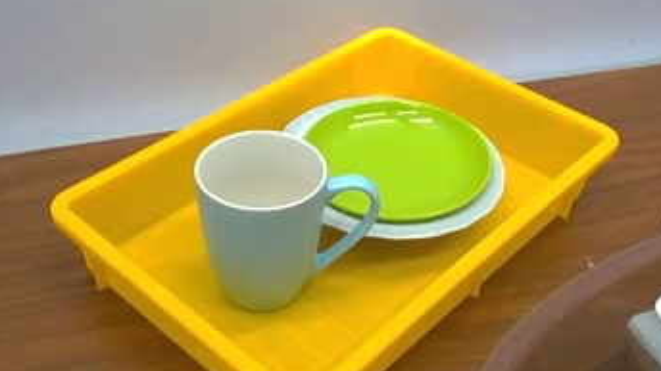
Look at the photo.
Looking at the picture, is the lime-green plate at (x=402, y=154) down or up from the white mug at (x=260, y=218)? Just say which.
up
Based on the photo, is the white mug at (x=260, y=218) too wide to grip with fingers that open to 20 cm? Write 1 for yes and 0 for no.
0
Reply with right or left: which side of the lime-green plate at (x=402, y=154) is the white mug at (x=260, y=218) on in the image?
left
